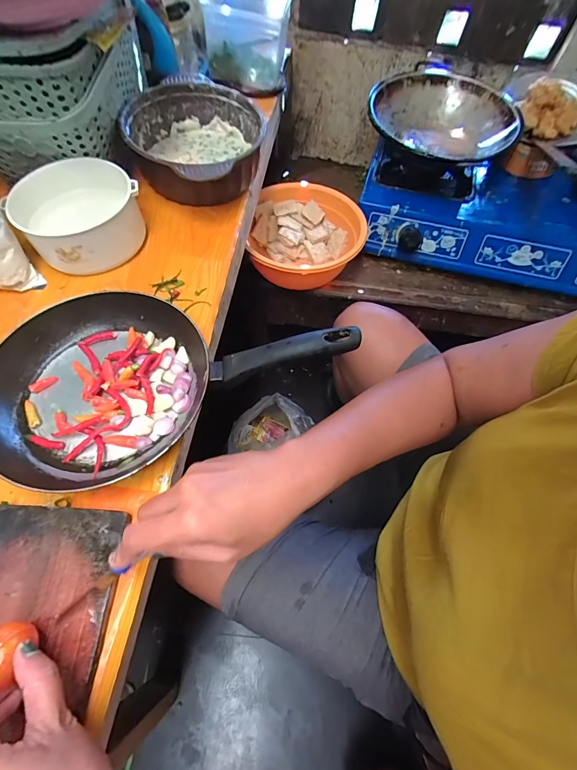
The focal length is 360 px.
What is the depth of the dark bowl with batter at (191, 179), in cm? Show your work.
Edge pixels: (117, 128), (265, 128)
Real size ≈ 23.3 cm
Size in pixels = 265 − 117 = 148 px
Distance = focal length × real size ÷ size in pixels = 360 × 23.3 ÷ 148 = 56.7 cm
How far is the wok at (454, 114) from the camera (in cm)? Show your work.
Edge pixels: (369, 92), (518, 140)
Real size ≈ 34.0 cm
Size in pixels = √((518 − 369)² + (140 − 92)²) = 157 px
Distance = focal length × real size ÷ size in pixels = 360 × 34.0 ÷ 157 = 78.0 cm
